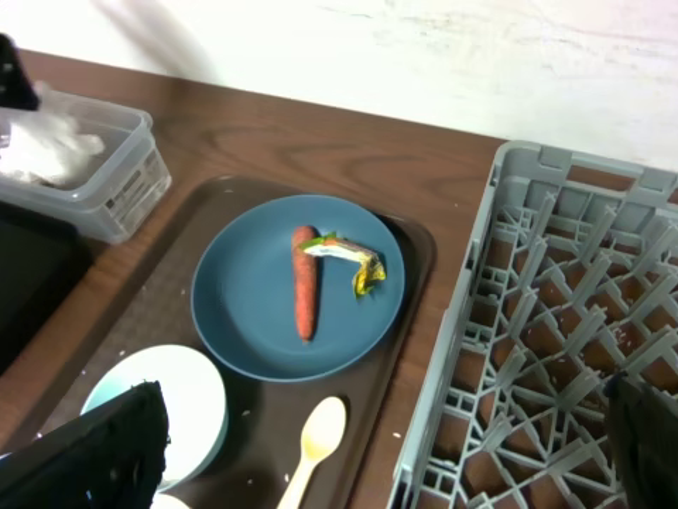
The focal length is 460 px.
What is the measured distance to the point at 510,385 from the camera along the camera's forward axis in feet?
1.276

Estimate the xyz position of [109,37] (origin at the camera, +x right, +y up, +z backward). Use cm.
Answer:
(-34.4, 32.7, -71.5)

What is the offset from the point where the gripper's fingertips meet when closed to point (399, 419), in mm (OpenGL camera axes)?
(46, -111, -307)

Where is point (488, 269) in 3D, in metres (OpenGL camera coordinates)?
(0.153, -0.015, -0.458)

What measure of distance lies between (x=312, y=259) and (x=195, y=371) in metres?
0.151

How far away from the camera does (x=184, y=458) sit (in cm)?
39.9

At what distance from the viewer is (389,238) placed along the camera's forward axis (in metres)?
0.460

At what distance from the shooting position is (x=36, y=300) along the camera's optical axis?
1.585ft

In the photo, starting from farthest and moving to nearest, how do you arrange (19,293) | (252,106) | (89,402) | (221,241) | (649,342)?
(252,106)
(19,293)
(221,241)
(89,402)
(649,342)

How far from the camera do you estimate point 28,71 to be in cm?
78.1

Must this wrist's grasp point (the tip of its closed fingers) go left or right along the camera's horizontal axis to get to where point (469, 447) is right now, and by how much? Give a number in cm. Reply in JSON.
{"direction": "right", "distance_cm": 10.1}

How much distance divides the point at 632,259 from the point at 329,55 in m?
0.430

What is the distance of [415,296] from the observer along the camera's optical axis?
0.465 m

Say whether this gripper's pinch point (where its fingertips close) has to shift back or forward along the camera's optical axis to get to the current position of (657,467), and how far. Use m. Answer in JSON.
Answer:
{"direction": "back", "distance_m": 0.024}

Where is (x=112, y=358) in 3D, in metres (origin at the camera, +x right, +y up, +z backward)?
(-0.221, -0.102, -0.467)

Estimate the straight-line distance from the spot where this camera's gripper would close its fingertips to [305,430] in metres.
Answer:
0.328

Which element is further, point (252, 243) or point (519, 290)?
point (252, 243)

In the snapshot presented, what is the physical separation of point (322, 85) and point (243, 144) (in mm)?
135

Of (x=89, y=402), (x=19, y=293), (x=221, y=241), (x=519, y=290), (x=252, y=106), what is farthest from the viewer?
(x=252, y=106)

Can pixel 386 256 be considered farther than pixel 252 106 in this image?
No

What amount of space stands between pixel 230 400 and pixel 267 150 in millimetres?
328

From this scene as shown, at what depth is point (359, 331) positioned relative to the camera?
444 millimetres

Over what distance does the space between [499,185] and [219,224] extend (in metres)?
0.318

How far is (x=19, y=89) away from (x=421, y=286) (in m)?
0.430

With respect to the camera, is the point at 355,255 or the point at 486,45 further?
the point at 486,45

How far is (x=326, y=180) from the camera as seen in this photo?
57.3 centimetres

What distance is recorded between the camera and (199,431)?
0.410 meters
